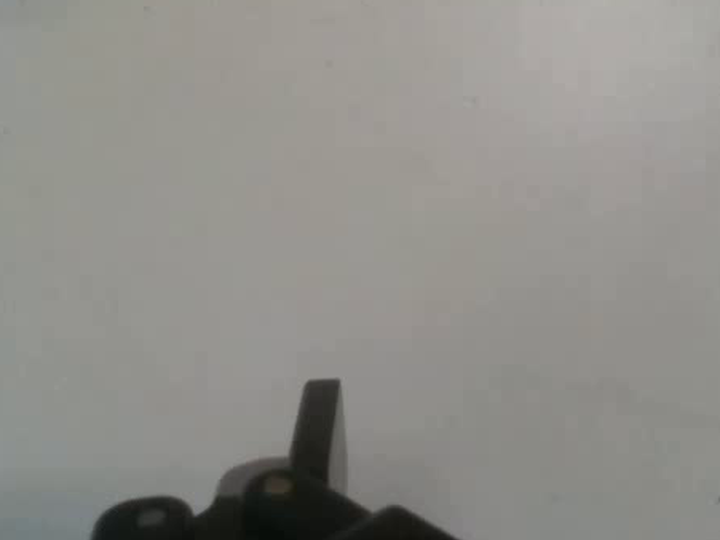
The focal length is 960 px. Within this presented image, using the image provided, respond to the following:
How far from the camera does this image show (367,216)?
0.377 m

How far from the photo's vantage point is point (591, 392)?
38.6 centimetres

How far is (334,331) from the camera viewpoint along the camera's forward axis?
37.8 cm

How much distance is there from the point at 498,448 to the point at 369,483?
0.053 metres

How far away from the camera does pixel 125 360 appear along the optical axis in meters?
0.373

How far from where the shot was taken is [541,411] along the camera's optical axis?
0.385 m

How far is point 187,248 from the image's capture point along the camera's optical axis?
37.3cm

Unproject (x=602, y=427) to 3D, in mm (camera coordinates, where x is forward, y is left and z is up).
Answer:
(387, -97, -63)

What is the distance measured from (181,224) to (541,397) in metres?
0.157

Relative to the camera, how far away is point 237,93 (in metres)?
0.371

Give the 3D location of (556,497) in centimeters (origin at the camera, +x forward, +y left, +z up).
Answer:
(38.7, -7.8, -9.0)

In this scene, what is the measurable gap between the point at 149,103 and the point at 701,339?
0.776ft

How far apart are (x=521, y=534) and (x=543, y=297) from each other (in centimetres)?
9.4

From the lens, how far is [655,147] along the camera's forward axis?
38.3cm

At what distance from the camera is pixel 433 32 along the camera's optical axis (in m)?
0.375

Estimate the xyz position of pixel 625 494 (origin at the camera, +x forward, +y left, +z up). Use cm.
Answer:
(38.9, -10.6, -8.9)

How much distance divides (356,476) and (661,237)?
15.4 centimetres

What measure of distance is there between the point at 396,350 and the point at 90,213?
0.129 metres
